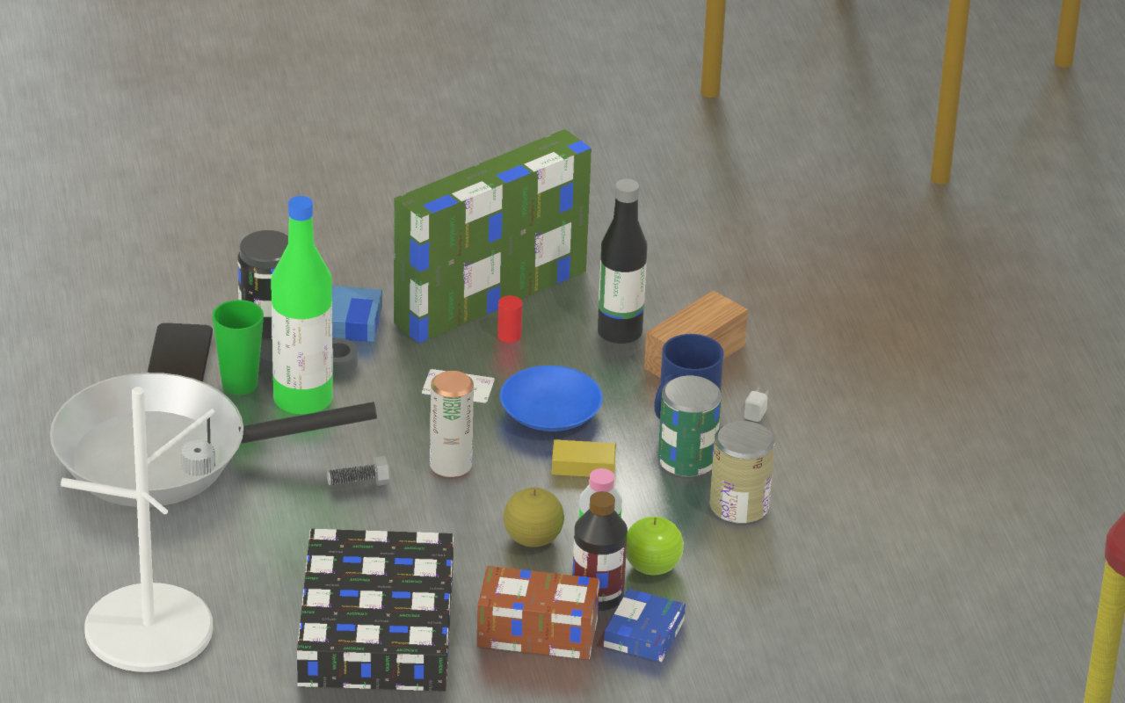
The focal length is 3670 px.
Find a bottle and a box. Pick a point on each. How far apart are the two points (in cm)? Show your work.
Bottle: pixel (602, 548), depth ≈ 434.4 cm
Box: pixel (644, 625), depth ≈ 434.2 cm
Offset across the image ≈ 10.3 cm
Depth offset = 434.4 - 434.2 = 0.2 cm
Straight-line distance = √(offset across the image² + depth offset²) = √(10.3² + 0.2²) = 10.3 cm
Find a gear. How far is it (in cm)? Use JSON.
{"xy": [198, 458], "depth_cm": 426.3}
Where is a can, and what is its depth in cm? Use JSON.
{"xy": [451, 423], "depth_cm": 454.1}
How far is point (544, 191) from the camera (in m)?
4.83
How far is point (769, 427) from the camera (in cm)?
470.0
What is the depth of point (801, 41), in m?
5.45
